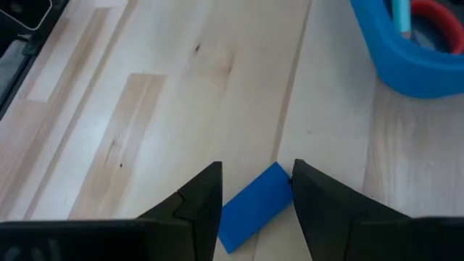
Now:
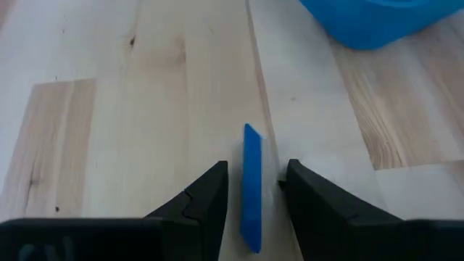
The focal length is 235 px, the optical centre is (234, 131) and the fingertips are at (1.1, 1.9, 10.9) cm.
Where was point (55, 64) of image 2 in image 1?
[145, 57]
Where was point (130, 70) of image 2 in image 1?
[189, 74]
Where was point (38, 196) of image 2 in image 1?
[114, 153]
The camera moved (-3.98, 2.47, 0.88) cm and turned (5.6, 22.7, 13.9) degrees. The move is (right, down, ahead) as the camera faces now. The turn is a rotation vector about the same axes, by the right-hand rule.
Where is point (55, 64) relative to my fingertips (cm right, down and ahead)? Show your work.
Same point in image 1: (145, 57)
Lens distortion: small
Corrected for the turn = (145, 57) rotated by (-5.6, -22.7, -13.9) degrees = (-2, 106)
Parallax in x = -2 − 55 = -57 px
Pixels from centre = -2 − 234 = -236 px
Depth = (focal length × move right − pixels from centre × move ahead) / parallax = (235 × (-3.98) − (-236) × 0.88) / (-57) = (-935.3 − (-207.68)) / (-57) = -727.62 / (-57) = 12.8 cm
Right of the camera ≈ -9.9 cm
Down from the camera ≈ -3.7 cm
Offset = (right, down, depth) − fingertips = (-9.9, -3.7, 12.8) − (1.1, 1.9, 10.9) = (-11.0, -5.6, 1.9) cm
Would closing now pinch that exact spot? no
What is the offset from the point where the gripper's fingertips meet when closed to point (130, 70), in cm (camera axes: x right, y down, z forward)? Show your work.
Same point in image 1: (189, 74)
Lens distortion: small
Corrected for the turn = (189, 74) rotated by (-5.6, -22.7, -13.9) degrees = (68, 117)
Parallax in x = 68 − 130 = -62 px
Pixels from centre = 68 − 234 = -166 px
Depth = (focal length × move right − pixels from centre × move ahead) / parallax = (235 × (-3.98) − (-166) × 0.88) / (-62) = (-935.3 − (-146.08)) / (-62) = -789.22 / (-62) = 12.7 cm
Right of the camera = (x − centre x) × depth / focal length = (130 − 234) × 12.7 / 235 = -5.6 cm
Down from the camera = (y − centre y) × depth / focal length = (70 − 131) × 12.7 / 235 = -3.3 cm
Offset = (right, down, depth) − fingertips = (-5.6, -3.3, 12.7) − (1.1, 1.9, 10.9) = (-6.7, -5.2, 1.8) cm
Would closing now pinch that exact spot? no
